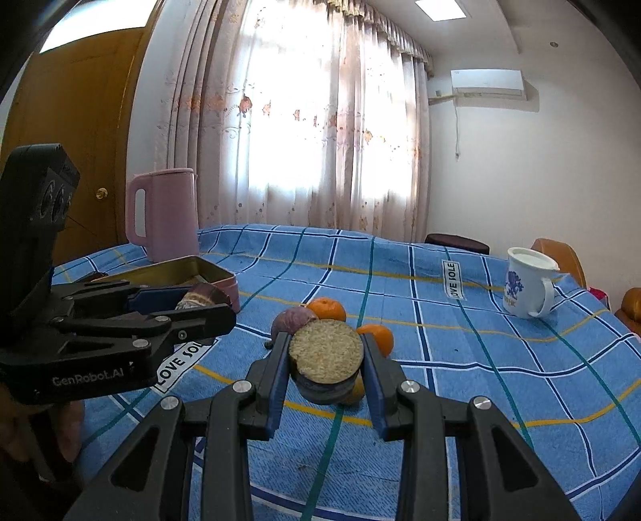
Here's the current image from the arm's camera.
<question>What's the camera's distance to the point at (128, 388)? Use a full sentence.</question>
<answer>The camera is separated from the point at (128, 388) by 64 mm.</answer>
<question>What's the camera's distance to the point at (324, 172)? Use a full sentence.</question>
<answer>The camera is separated from the point at (324, 172) by 1455 mm.</answer>
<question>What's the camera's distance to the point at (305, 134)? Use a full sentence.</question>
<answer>The camera is separated from the point at (305, 134) by 1312 mm.</answer>
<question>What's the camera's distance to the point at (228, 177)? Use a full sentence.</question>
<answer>The camera is separated from the point at (228, 177) by 1099 mm.</answer>
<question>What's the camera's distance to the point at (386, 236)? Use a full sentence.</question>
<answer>The camera is separated from the point at (386, 236) by 2124 mm.</answer>
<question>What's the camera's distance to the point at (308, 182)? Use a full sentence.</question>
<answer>The camera is separated from the point at (308, 182) by 1441 mm.</answer>
